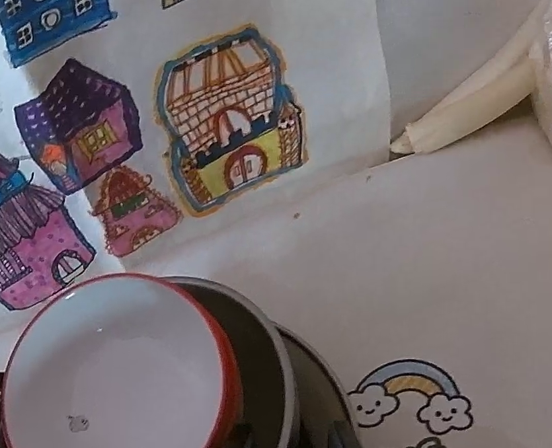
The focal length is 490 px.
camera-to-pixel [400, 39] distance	28.5 cm
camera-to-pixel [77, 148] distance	24.8 cm
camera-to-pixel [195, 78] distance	25.6 cm
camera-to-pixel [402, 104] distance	30.9 cm
